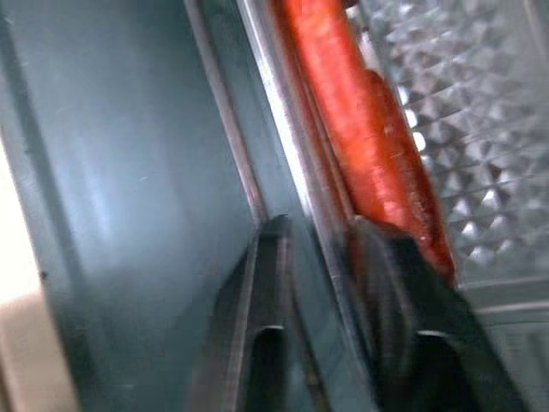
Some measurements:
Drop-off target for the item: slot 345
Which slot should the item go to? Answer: Slot 345
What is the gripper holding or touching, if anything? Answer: Apparently a long orange-red object
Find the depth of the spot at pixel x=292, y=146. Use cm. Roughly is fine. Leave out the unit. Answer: 10
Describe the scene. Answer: A close, slightly blurry view shows dark gripper fingers at the bottom, next to a long, shiny orange-red object. A metal rod or edge runs alongside it, with a smooth grey-green surface to the left. To the right is a silver surface with a bumpy, faceted texture.
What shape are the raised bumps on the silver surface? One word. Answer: Pyramids
